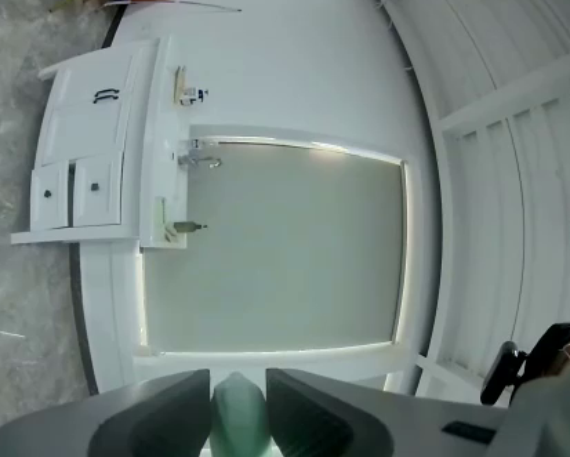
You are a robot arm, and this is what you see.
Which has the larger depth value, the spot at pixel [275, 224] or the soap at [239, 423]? spot at pixel [275, 224]
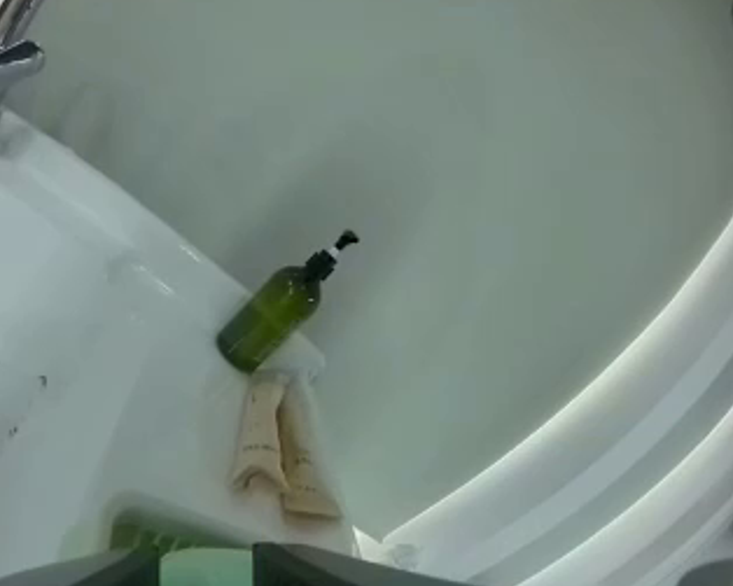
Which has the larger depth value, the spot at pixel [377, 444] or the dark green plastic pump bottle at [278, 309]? spot at pixel [377, 444]
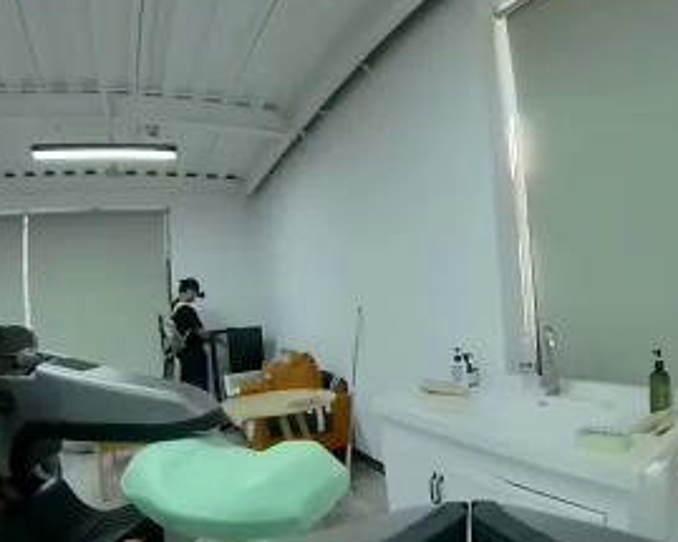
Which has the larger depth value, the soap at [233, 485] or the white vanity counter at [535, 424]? white vanity counter
